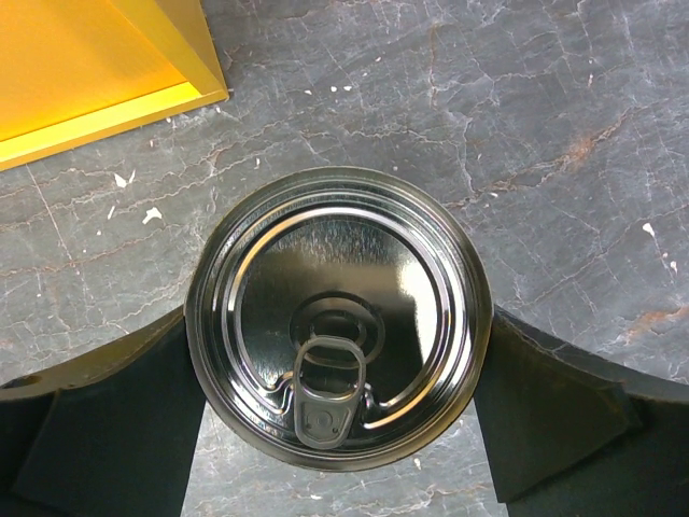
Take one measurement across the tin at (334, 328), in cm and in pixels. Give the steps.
Real size ≈ 8.5 cm
Endpoints: (296, 464), (379, 172)
Size in pixels = √((379 − 296)² + (464 − 172)²) = 304 px
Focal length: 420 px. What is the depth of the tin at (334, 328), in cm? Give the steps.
Distance from the camera = focal length × real size ÷ size in pixels = 420 × 8.5 ÷ 304 = 11.7 cm
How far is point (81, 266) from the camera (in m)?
0.228
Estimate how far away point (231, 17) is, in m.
0.222
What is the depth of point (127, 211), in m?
0.226
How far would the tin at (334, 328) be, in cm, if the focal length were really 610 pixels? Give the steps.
Distance from the camera = focal length × real size ÷ size in pixels = 610 × 8.5 ÷ 304 = 17.1 cm
